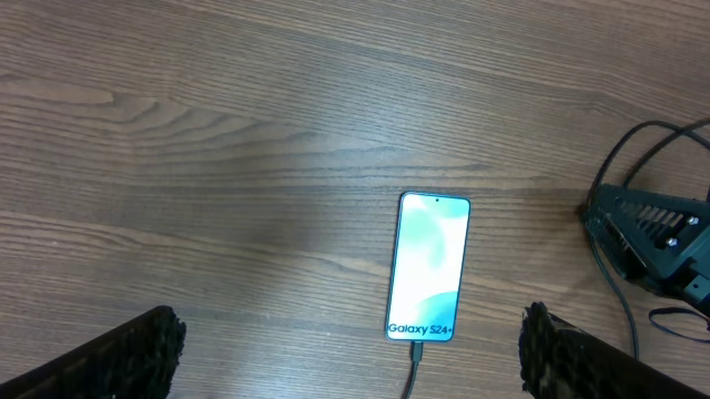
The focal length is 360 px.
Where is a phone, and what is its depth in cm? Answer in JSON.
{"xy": [435, 215], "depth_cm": 37.4}
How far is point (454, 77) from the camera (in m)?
0.371
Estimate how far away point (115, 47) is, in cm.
32.4
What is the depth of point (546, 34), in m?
0.381
